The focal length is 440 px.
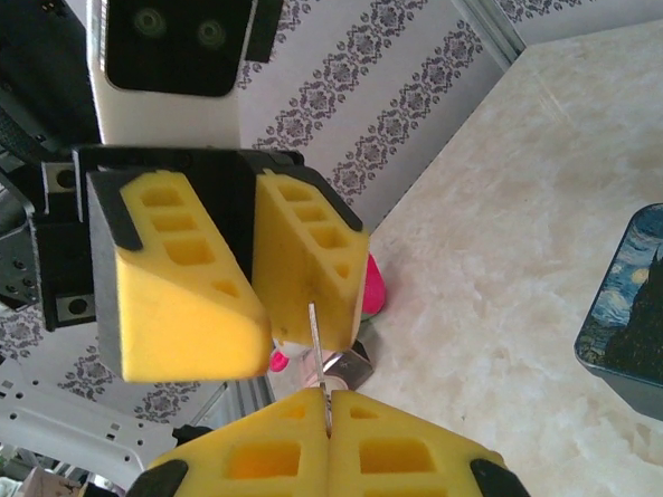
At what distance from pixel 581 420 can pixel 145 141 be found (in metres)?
0.353

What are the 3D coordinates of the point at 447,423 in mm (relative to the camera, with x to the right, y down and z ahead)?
(109, 166, 416)

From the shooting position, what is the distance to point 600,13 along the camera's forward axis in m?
0.606

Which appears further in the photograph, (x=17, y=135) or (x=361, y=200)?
(x=361, y=200)

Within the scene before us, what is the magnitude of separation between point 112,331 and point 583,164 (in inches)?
20.38

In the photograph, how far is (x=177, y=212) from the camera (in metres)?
0.114

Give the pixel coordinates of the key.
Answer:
(314, 335)

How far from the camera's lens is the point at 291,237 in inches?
5.05

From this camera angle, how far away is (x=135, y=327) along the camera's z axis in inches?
3.86

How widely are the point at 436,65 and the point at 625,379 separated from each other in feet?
2.140

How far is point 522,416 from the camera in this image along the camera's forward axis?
14.43 inches

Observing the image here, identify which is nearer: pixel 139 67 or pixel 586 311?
pixel 139 67

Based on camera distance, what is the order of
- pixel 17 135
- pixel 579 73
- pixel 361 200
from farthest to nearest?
1. pixel 361 200
2. pixel 579 73
3. pixel 17 135

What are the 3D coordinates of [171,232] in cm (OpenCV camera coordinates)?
(-4.0, -0.4, 11.0)

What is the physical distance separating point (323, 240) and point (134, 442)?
423mm

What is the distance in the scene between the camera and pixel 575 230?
1.447ft

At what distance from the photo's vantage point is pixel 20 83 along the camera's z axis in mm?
173

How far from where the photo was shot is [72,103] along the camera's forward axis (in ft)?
0.602
